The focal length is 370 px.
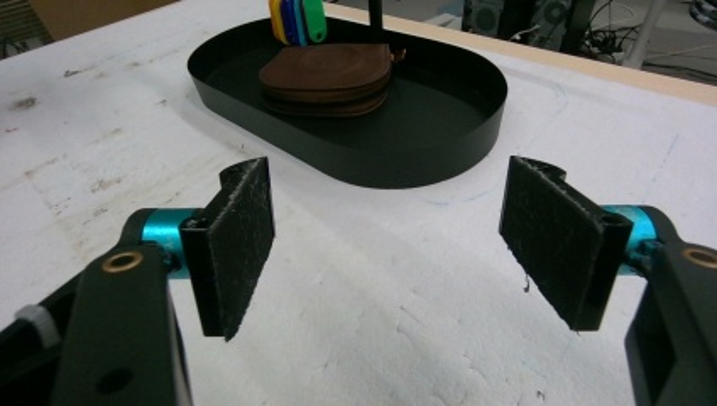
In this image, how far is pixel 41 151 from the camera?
304 millimetres

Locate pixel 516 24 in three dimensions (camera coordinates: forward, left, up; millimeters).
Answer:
(1416, -615, 690)

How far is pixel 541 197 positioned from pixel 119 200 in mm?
261

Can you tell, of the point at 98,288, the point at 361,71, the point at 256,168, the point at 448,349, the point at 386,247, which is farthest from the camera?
the point at 361,71

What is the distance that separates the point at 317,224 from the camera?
21.5 centimetres

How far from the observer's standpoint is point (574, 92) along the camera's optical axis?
28.8cm

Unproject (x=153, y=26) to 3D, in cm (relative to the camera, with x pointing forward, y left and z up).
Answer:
(51.9, 29.2, 25.1)

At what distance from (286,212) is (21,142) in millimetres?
271

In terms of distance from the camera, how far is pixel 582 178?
22.0cm

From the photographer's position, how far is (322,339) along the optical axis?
0.164 meters

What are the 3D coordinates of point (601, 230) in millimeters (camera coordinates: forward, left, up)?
(70, -46, -5)

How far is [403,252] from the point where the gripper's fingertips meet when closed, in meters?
0.085

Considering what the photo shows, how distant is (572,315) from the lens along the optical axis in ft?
0.260

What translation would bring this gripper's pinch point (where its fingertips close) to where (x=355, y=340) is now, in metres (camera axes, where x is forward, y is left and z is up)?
(0.050, 0.010, -0.055)

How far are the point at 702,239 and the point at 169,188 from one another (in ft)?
1.016

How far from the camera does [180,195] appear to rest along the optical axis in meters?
0.245

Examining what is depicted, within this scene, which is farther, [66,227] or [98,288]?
[66,227]

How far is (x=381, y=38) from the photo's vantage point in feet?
1.077

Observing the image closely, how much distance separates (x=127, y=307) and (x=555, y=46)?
1.688m

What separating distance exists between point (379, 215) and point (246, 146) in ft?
0.416

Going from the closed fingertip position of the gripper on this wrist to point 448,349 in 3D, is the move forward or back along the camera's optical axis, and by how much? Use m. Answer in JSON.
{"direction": "forward", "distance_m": 0.043}

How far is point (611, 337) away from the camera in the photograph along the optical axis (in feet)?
0.500

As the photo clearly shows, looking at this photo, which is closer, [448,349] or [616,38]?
[448,349]

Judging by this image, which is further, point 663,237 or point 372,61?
point 372,61

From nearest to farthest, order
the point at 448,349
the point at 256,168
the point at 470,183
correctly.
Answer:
the point at 256,168 → the point at 448,349 → the point at 470,183

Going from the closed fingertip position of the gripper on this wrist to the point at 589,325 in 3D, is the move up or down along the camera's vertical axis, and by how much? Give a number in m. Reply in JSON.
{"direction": "down", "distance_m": 0.020}
